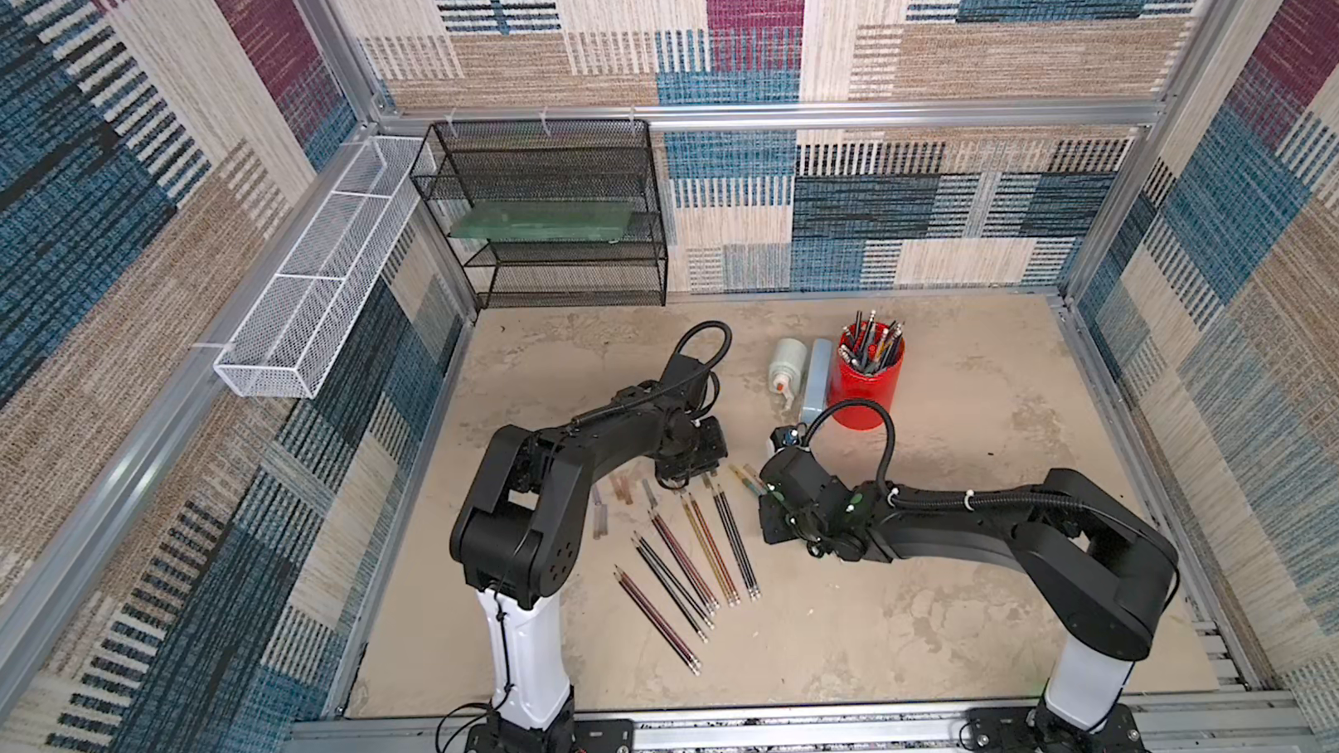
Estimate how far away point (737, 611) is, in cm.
86.1
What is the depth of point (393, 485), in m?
1.004
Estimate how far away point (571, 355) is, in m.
1.160
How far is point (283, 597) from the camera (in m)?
0.772
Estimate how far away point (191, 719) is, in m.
0.640
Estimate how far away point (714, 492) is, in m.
0.970
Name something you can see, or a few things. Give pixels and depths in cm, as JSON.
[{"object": "yellow striped pencil", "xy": [686, 505], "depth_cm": 95.6}, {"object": "red striped pencil", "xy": [636, 589], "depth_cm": 87.2}, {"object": "black white striped pencil", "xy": [645, 557], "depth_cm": 90.1}, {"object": "white wire mesh basket", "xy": [290, 346], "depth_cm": 71.3}]
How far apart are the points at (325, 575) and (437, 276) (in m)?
0.551
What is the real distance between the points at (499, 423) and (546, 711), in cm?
53.5
